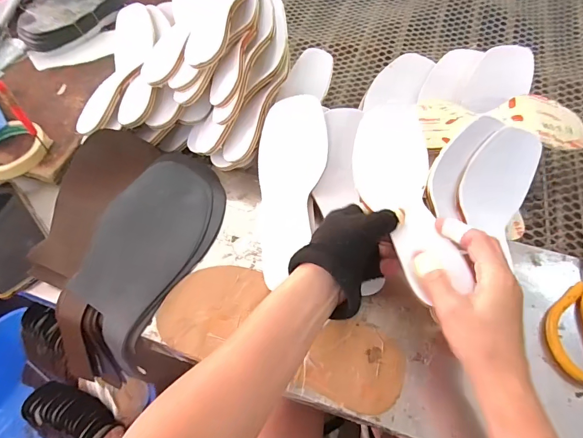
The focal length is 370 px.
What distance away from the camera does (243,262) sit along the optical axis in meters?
0.43

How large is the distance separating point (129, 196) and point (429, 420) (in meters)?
0.39

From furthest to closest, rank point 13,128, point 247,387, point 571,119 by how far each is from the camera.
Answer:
point 13,128
point 571,119
point 247,387

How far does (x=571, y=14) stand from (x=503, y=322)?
2.474ft

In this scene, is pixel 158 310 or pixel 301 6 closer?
pixel 158 310

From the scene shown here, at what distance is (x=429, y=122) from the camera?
0.48 meters

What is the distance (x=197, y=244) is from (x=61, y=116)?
31.3 cm

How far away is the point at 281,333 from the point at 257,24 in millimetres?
409

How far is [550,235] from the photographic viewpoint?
457 mm

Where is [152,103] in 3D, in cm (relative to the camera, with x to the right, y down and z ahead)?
(-18.2, -15.1, 48.4)

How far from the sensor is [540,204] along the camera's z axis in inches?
18.84

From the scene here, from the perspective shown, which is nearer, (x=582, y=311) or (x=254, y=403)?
(x=254, y=403)

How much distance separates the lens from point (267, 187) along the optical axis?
44.0 centimetres

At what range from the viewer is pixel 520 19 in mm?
701

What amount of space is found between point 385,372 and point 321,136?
0.26 m

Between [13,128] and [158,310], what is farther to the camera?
[13,128]

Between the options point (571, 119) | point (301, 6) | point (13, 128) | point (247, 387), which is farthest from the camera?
point (301, 6)

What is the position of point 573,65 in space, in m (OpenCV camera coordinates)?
(0.478, -0.259, 0.625)

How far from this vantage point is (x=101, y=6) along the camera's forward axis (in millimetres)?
648

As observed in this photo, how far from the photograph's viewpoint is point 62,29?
2.012 ft

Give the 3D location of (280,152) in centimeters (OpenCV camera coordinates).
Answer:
(-1.4, -8.0, 44.5)

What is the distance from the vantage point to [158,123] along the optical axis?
484mm

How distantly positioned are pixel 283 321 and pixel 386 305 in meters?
0.15
